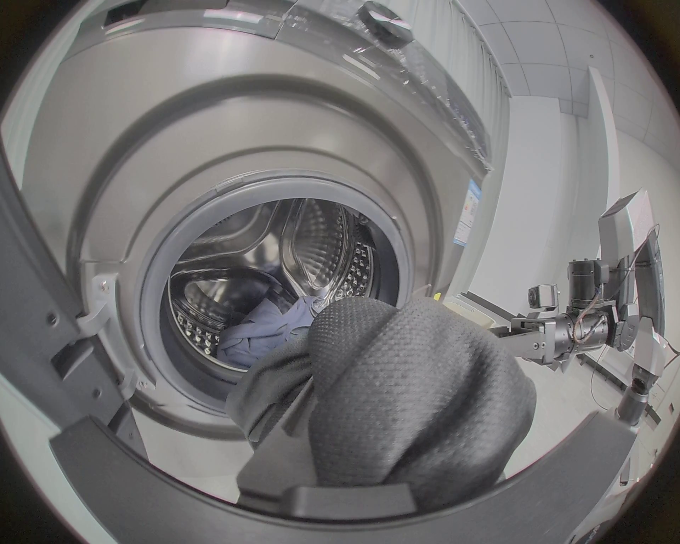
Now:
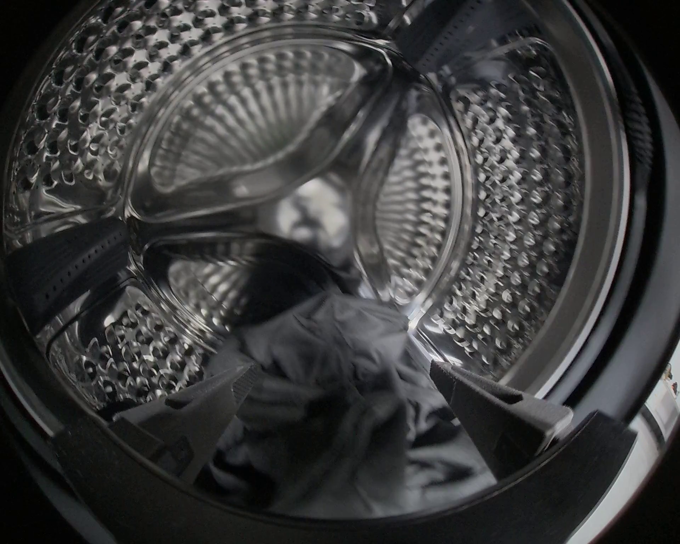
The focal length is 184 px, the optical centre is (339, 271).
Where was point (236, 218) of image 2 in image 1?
[223, 260]
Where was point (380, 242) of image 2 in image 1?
[298, 262]
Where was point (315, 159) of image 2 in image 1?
[258, 230]
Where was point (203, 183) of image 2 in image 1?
[197, 246]
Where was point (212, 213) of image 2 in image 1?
[209, 258]
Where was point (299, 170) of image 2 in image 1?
[251, 237]
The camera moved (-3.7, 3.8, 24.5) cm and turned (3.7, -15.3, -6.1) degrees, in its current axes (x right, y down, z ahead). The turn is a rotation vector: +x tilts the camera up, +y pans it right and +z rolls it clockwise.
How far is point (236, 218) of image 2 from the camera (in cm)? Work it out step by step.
In image 1: (223, 260)
Lens distortion: too large to triangulate
Estimated depth ~ 18.1 cm
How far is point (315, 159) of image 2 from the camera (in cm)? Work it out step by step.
In image 1: (258, 230)
Lens distortion: too large to triangulate
Estimated depth ~ 16.7 cm
